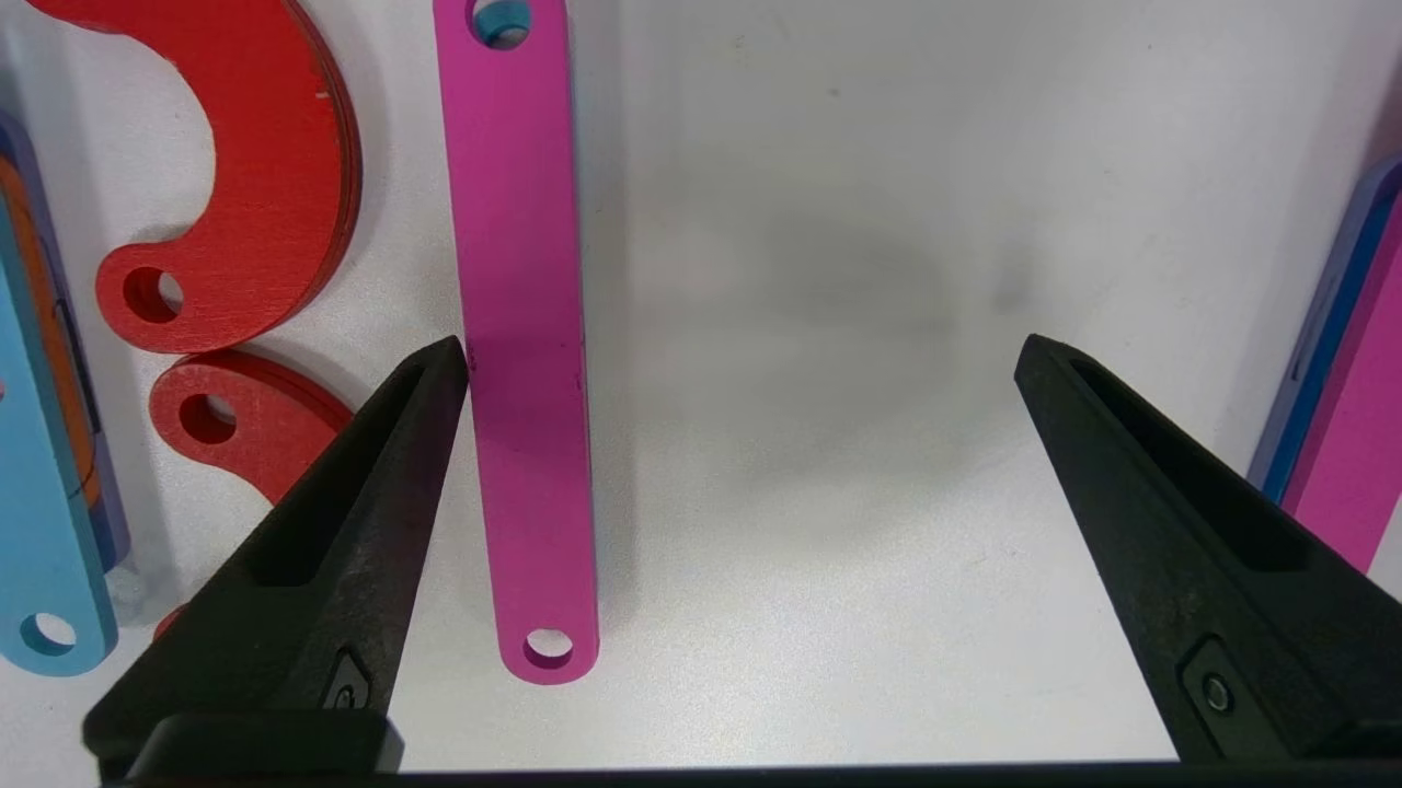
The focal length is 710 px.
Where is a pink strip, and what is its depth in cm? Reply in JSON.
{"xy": [525, 329], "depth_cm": 12.1}
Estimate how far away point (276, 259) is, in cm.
11.8
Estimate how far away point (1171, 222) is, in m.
0.129
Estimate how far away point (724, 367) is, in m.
0.135
